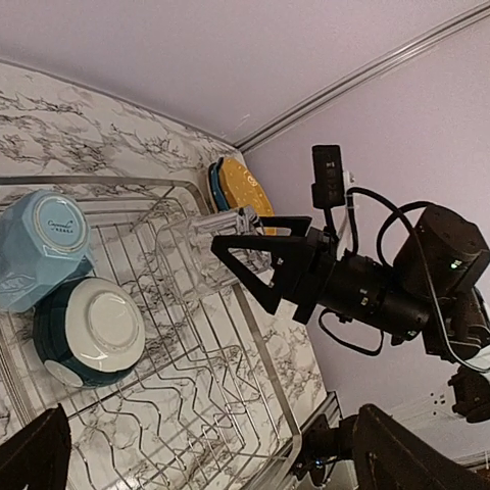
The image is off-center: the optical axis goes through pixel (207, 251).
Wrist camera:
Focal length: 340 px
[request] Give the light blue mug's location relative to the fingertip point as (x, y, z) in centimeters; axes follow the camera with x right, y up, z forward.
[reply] [-12.1, 5.7, 12.8]
